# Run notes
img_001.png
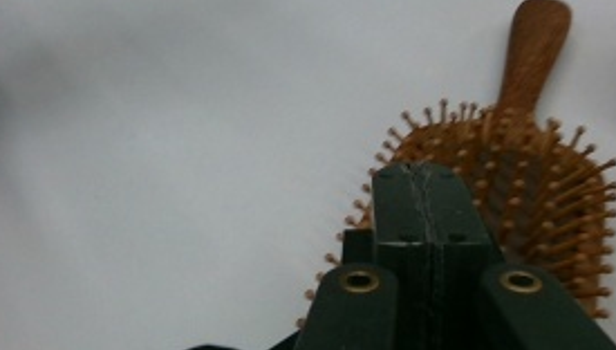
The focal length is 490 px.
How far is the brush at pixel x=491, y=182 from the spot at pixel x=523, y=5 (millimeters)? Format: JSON {"answer_mm": 139}
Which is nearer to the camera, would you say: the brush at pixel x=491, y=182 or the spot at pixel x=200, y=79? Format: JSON {"answer": "brush at pixel x=491, y=182"}
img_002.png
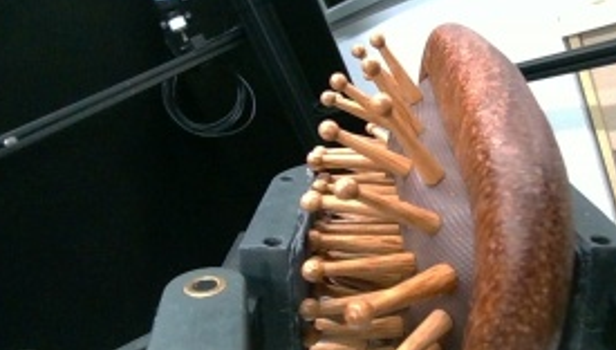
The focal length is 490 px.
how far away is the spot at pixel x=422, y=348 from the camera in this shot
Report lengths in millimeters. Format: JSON {"answer_mm": 77}
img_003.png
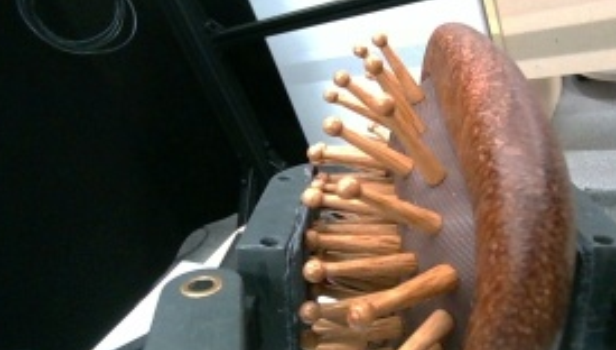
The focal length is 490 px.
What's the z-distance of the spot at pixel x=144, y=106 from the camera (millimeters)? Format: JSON {"answer_mm": 1462}
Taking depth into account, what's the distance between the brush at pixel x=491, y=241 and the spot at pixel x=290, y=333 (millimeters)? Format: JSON {"answer_mm": 38}
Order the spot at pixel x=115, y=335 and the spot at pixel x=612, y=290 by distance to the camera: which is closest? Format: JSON {"answer": "spot at pixel x=612, y=290"}
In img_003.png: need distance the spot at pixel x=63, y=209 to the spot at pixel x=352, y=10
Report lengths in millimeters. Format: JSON {"answer_mm": 887}
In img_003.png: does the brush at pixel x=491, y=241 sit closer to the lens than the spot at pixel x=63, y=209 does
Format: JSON {"answer": true}
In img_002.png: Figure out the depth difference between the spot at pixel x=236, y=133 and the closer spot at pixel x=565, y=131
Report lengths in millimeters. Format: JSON {"answer_mm": 252}
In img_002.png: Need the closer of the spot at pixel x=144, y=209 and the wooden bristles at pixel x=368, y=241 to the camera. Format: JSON {"answer": "wooden bristles at pixel x=368, y=241"}
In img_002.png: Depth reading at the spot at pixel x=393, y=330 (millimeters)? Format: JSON {"answer_mm": 86}
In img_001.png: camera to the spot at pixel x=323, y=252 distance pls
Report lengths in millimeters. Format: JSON {"answer_mm": 189}
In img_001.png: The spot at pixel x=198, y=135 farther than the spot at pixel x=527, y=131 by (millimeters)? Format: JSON {"answer_mm": 79}
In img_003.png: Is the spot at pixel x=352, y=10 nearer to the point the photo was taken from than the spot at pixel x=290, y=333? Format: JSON {"answer": false}
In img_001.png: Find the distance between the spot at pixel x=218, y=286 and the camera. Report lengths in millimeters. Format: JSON {"answer_mm": 187}
